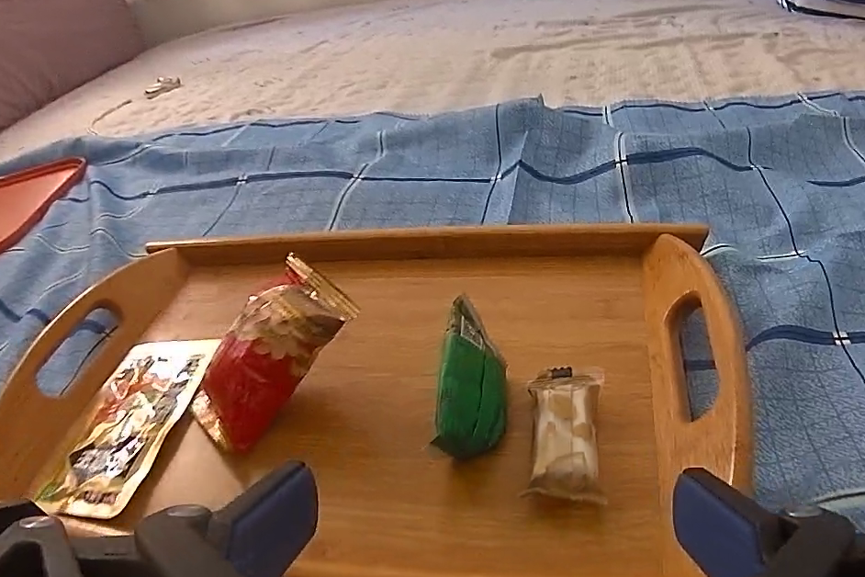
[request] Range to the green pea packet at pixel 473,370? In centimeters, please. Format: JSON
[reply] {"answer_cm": 27.8}
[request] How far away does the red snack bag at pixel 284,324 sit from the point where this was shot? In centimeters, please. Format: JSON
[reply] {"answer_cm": 29.3}
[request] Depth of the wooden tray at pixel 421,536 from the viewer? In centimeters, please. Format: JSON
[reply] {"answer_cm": 25.1}
